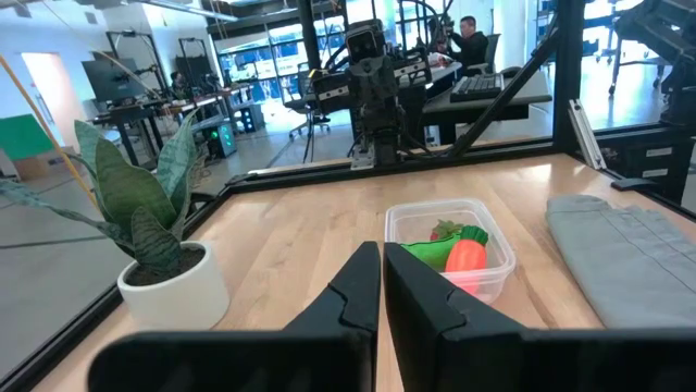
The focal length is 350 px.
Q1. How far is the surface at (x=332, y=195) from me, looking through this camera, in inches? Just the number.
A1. 28.4

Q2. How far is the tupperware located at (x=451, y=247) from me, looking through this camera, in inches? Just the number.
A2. 15.4

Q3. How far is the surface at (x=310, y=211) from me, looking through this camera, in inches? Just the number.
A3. 26.0

